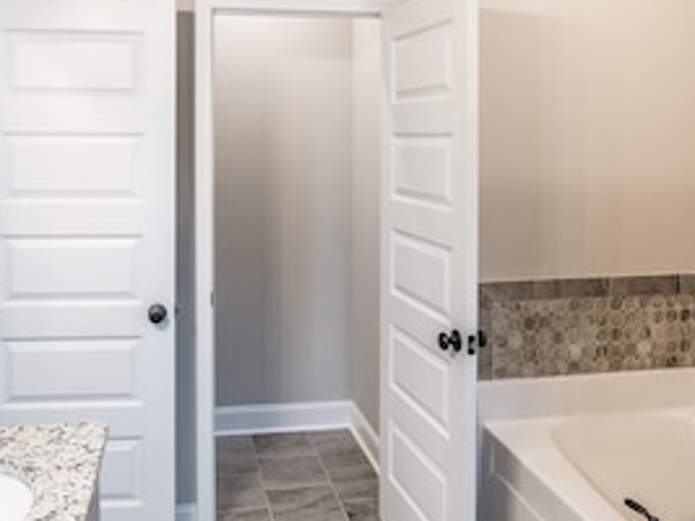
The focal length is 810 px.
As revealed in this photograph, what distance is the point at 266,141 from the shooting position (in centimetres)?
435

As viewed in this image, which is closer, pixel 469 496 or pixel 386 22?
pixel 469 496

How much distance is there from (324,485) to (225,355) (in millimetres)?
1014

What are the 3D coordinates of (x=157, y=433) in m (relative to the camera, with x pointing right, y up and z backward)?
(-0.67, -0.61, -3.01)

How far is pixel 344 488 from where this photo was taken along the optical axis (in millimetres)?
3725

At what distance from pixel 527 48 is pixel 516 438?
1.36 metres

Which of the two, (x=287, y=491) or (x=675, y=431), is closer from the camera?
(x=675, y=431)

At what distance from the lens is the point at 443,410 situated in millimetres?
2592

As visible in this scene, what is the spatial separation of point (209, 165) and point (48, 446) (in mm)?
1555

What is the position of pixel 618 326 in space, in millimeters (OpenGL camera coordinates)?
(1011, -239, -3005)

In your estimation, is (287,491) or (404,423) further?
(287,491)

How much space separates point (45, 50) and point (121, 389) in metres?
1.22

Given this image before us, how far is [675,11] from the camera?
2.89 meters

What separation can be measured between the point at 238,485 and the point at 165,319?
45.8 inches

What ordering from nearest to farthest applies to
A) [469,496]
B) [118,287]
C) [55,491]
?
[55,491], [469,496], [118,287]

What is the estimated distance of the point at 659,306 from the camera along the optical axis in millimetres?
3027

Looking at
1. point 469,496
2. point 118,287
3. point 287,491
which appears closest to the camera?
point 469,496

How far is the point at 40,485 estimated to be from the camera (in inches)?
57.2

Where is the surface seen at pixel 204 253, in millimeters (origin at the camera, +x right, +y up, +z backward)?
(-530, 34, -3047)

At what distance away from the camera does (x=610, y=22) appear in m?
2.86

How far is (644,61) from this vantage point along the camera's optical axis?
2.90m

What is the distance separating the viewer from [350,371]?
458 cm

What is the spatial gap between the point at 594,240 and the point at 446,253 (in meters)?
0.77
